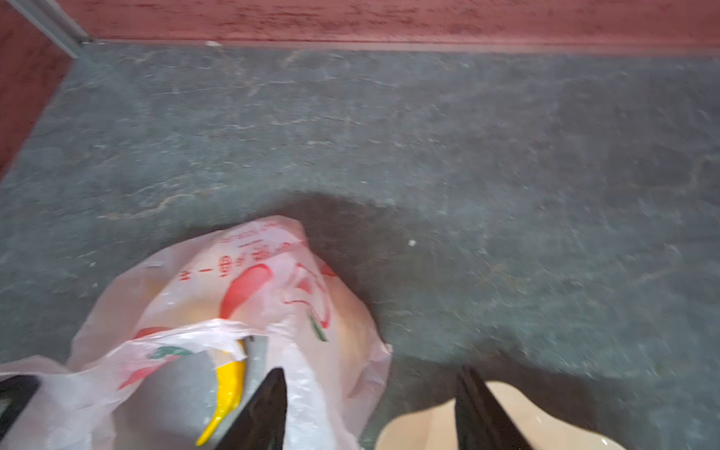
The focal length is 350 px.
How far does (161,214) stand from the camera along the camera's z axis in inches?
19.29

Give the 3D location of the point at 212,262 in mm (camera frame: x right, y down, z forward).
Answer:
(-145, 33, 352)

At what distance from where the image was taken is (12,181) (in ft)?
1.821

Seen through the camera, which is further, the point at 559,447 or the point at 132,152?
the point at 132,152

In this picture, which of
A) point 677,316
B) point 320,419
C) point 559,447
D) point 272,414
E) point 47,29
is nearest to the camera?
point 272,414

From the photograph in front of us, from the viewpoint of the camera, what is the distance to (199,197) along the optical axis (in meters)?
0.488

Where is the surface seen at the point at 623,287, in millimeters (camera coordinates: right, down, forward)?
(272, 59, 365)

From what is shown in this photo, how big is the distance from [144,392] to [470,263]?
0.390m

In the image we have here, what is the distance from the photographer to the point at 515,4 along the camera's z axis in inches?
17.29

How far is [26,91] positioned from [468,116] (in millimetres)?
767

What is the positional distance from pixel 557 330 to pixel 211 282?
34.6 cm

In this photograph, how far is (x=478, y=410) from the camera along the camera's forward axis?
0.262 feet

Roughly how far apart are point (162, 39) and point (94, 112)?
0.165 metres

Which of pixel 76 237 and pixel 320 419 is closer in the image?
pixel 320 419

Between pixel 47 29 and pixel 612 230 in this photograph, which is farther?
pixel 47 29

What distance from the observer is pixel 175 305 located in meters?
0.335

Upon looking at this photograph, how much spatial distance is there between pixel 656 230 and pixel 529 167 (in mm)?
141

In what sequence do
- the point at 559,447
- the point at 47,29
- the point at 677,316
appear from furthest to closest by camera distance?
the point at 47,29, the point at 677,316, the point at 559,447

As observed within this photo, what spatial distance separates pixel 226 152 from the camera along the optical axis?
504mm

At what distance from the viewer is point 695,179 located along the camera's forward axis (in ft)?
1.258

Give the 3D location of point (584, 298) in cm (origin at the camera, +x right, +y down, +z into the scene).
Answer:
(23.3, 7.0, 36.8)

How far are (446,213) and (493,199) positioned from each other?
0.188 feet

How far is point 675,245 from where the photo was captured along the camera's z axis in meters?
0.368
